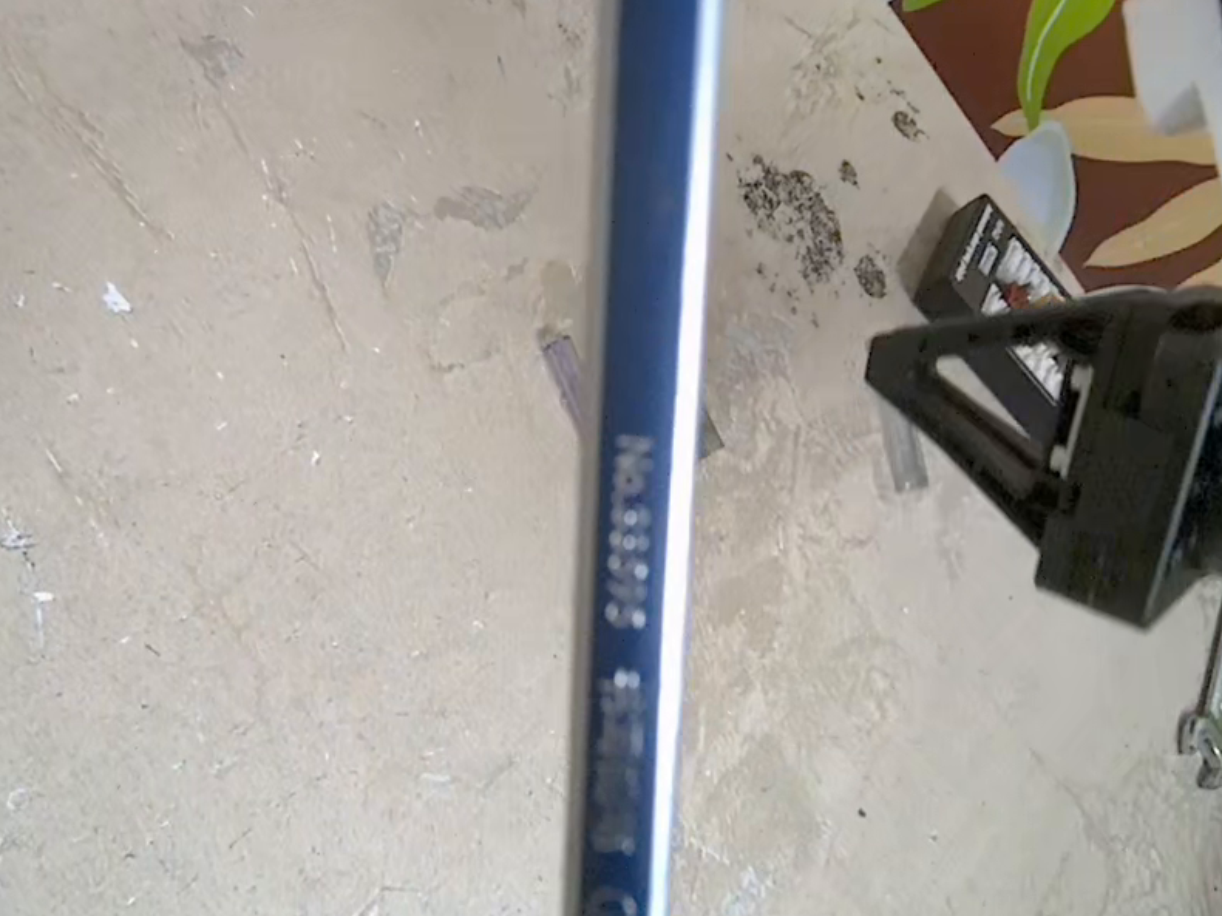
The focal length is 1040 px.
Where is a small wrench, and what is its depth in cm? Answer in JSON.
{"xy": [1199, 736], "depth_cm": 47.8}
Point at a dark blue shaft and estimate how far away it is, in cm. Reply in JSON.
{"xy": [632, 407], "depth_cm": 6.1}
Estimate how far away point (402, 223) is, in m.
0.339
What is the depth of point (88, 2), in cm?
30.6
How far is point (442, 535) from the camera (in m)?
0.314
